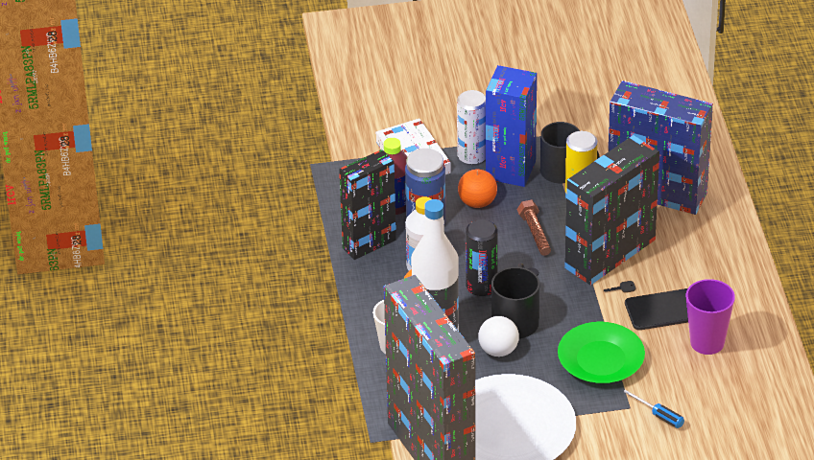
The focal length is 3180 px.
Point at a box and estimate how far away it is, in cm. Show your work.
Position in the image: (511, 125)
Opposite edges: (486, 125), (536, 126)
Apparent size = √((536 - 486)² + (126 - 125)²) = 50 px
True size ≈ 9.0 cm
Depth = focal length · true size / apparent size = 3180 · 9.0 / 50 = 572.4 cm
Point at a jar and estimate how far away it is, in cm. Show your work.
Position in the image: (424, 177)
Opposite edges: (406, 186), (444, 185)
Apparent size = √((444 - 406)² + (186 - 185)²) = 38 px
True size ≈ 6.5 cm
Depth = focal length · true size / apparent size = 3180 · 6.5 / 38 = 543.9 cm
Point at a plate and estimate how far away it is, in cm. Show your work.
Position in the image: (521, 419)
Opposite edges: (475, 416), (574, 416)
Apparent size = 574 - 475 = 99 px
True size ≈ 16.0 cm
Depth = focal length · true size / apparent size = 3180 · 16.0 / 99 = 513.9 cm
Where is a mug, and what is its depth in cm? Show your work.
Position in the image: (516, 298)
Opposite edges: (491, 301), (538, 301)
Apparent size = 538 - 491 = 47 px
True size ≈ 7.7 cm
Depth = focal length · true size / apparent size = 3180 · 7.7 / 47 = 521.0 cm
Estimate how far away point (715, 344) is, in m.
5.237
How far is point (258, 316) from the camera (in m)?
6.605
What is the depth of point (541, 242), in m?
5.424
